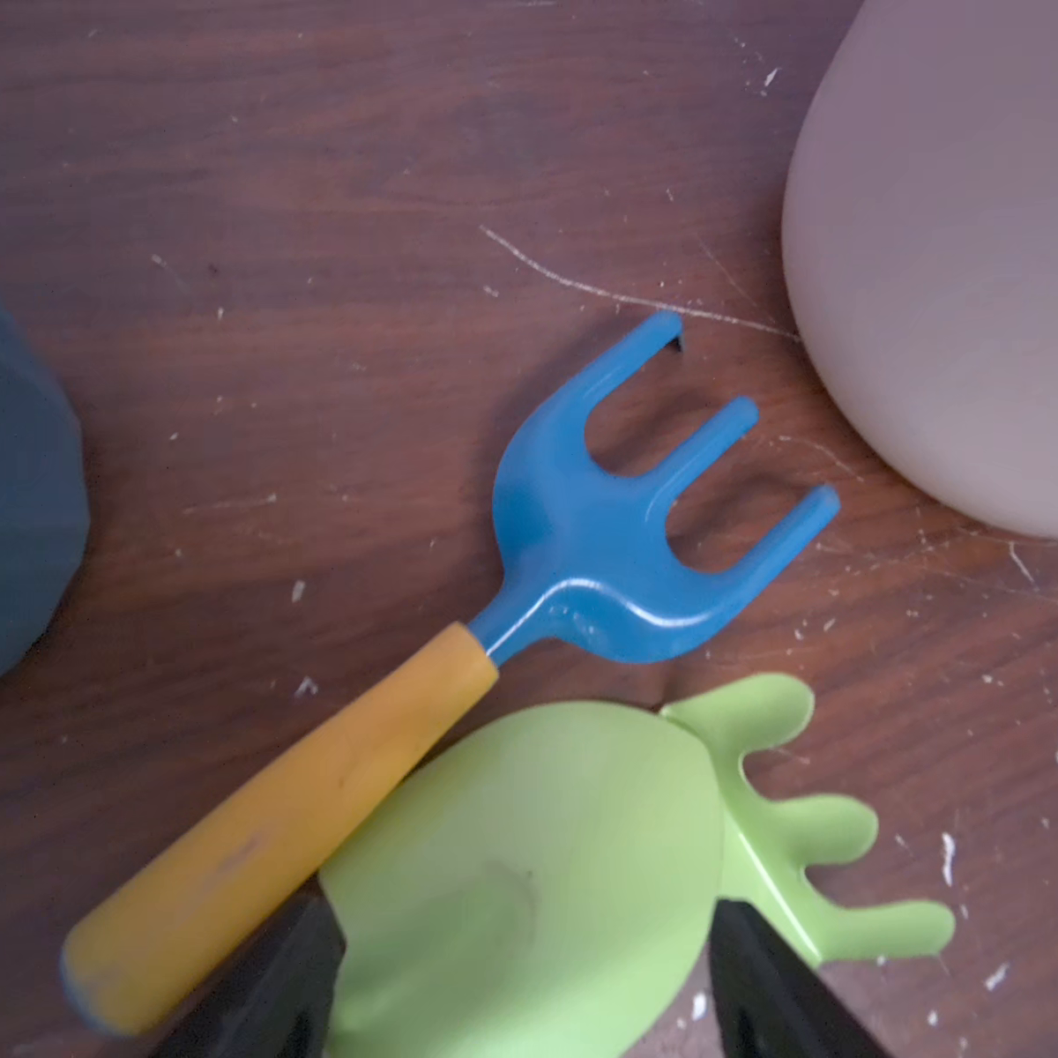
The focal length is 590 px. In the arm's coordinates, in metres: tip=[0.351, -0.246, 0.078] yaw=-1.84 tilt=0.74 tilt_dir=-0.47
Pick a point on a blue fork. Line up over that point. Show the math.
Blue fork: pixel (599, 585)
Spot straight below the gripper: (483, 858)
Offset right in the picture ≈ 0.028 m
Offset up in the picture ≈ 0.057 m
Picture right, in the arm's axes = (cos(yaw), sin(yaw)) = (cos(-1.84), sin(-1.84)) = (-0.266, -0.964)
Picture up, in the arm's axes = (-sin(yaw), cos(yaw)) = (0.964, -0.266)
Move = offset right * picture right + offset up * picture up = 0.028 * (-0.266, -0.964) + 0.057 * (0.964, -0.266) = (0.047, -0.042) m
Target = tip + move = (0.351, -0.246) + (0.047, -0.042) = (0.398, -0.288) m
Distance to move = sqrt(0.047^2 + (-0.042)^2) = 0.063 m
Lined up before moving (within 0.02 m)? 0.063 >= 0.02, so no
